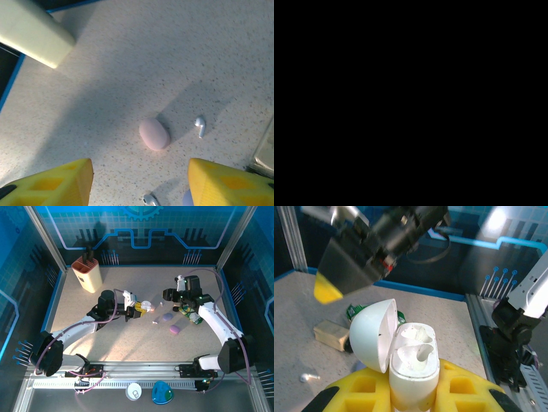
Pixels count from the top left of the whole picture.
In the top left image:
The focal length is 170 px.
How far ahead along the tool axis is the white earbud @ x=200, y=126 from the TCP?
15.9 cm or so.

How far apart are the jaw tips and the closed pink case @ x=154, y=133?
My estimate: 18.8 cm.

Estimate the left/right move needed to align the gripper with the white earbud @ x=200, y=126.
From here, 9.9 cm right.

